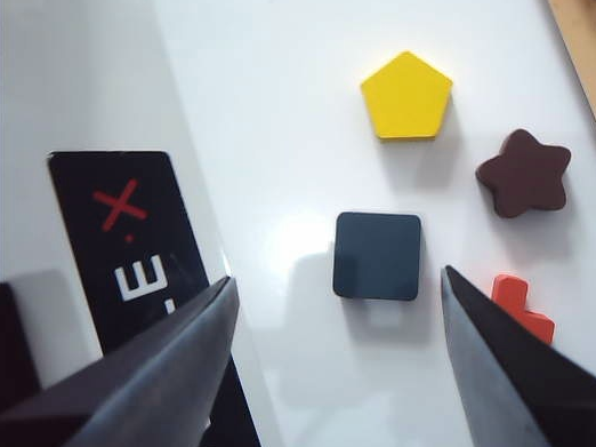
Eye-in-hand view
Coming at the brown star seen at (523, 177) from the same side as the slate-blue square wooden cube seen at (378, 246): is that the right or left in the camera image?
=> left
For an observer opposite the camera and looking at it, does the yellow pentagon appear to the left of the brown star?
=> no
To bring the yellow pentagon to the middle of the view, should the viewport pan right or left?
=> right
